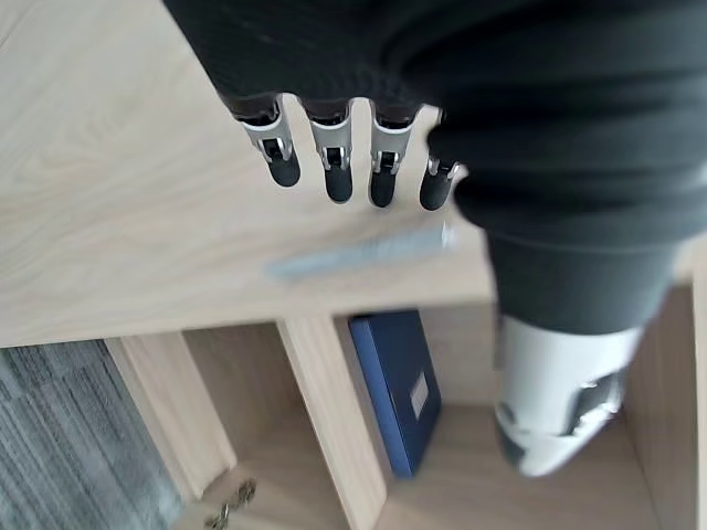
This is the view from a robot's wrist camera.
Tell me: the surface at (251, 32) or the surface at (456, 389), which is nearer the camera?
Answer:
It looks like the surface at (251, 32) is nearer.
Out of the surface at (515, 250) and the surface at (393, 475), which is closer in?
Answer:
The surface at (515, 250), I think.
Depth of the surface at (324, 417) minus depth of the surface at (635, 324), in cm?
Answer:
34.7 centimeters farther.
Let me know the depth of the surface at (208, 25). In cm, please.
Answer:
I'd estimate 7.0 centimeters.
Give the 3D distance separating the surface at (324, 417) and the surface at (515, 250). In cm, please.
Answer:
Roughly 39.0 centimeters in a straight line.
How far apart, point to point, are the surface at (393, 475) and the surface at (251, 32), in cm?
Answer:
roughly 61.7 centimeters
